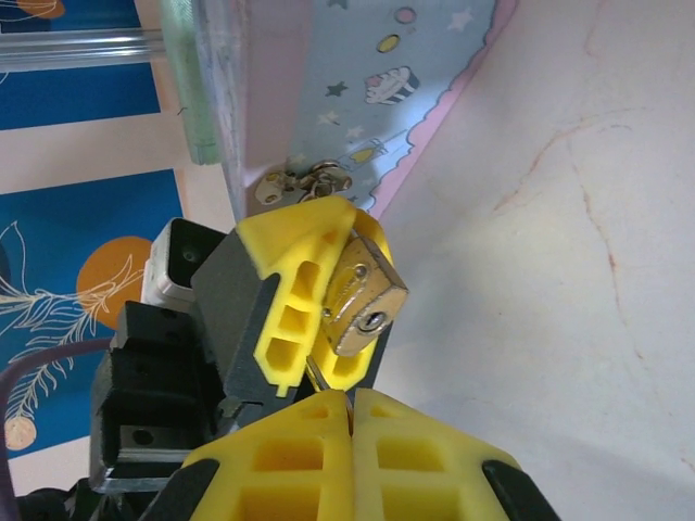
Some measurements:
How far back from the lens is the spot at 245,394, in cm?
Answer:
12.5cm
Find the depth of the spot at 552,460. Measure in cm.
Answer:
13.9cm
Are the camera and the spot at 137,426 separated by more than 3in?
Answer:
Yep
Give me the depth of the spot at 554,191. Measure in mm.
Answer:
115mm
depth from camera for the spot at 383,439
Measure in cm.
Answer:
7.1cm
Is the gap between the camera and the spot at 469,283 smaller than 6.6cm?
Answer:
Nope
